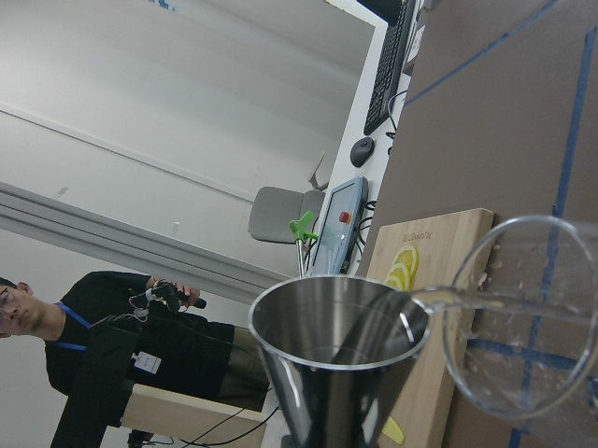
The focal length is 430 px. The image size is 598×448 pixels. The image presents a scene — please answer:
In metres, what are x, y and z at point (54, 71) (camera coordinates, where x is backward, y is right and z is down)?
(-2.441, -1.379, -0.876)

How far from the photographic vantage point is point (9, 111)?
234.9cm

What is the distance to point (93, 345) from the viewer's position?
1171 millimetres

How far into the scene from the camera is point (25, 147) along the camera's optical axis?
2.36m

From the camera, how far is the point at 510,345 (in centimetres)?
38.4

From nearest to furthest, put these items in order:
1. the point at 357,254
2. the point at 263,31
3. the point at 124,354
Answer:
the point at 357,254 → the point at 124,354 → the point at 263,31

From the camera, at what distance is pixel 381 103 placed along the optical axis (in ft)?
3.96

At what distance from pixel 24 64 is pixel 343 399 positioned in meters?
2.89

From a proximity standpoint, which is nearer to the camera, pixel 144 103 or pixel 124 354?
pixel 124 354

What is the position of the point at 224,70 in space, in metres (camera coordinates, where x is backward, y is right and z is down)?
(-2.708, -0.465, -0.974)

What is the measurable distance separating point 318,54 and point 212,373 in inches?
72.58

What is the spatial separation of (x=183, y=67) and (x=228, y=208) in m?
0.90

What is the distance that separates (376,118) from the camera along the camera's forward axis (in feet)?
3.97

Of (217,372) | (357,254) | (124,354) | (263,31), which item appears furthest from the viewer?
(263,31)

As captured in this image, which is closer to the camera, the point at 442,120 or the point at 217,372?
the point at 442,120

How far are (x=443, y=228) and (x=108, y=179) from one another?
7.646ft

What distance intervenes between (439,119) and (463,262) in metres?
0.29

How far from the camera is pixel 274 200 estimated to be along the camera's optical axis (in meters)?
2.24

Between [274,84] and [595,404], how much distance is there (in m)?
2.72

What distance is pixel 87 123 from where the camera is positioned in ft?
8.07

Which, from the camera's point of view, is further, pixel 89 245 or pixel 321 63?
pixel 321 63

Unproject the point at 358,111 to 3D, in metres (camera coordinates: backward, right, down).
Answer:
(-1.467, 0.199, -0.389)

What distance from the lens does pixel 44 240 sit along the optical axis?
1.982ft
